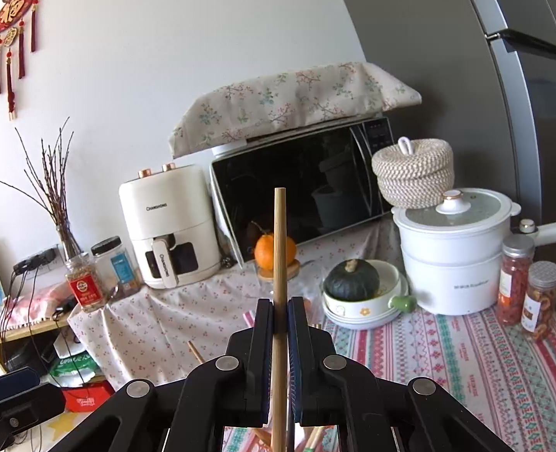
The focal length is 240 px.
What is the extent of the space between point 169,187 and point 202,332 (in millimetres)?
388

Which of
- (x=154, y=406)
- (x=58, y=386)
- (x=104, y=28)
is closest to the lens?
(x=154, y=406)

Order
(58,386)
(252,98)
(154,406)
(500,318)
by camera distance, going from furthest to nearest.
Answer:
(58,386)
(252,98)
(500,318)
(154,406)

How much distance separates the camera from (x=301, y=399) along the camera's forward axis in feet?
0.226

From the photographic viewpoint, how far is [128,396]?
0.198ft

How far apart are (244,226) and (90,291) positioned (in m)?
0.462

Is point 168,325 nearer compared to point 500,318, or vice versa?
point 500,318

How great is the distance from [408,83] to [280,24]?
50.1 centimetres

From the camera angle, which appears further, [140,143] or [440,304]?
[140,143]

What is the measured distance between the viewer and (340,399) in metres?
0.070

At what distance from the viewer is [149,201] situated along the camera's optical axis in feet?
2.103

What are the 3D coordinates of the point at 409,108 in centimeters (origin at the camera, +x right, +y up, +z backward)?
(40.5, 36.2, -76.3)

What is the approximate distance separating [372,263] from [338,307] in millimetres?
135

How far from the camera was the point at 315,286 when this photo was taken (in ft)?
1.943

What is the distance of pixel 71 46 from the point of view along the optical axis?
27.61 inches

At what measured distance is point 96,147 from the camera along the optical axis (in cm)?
81.1

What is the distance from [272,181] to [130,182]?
14.07 inches

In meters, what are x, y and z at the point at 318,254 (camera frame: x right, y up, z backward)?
(0.105, -0.073, -0.734)

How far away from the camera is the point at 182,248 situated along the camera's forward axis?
2.226 feet

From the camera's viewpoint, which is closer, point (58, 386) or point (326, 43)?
point (58, 386)

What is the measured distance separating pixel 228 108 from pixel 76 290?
61.4 centimetres

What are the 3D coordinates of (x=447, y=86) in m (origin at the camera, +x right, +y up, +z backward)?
(0.451, 0.375, -0.601)

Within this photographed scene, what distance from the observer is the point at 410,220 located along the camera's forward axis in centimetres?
46.6
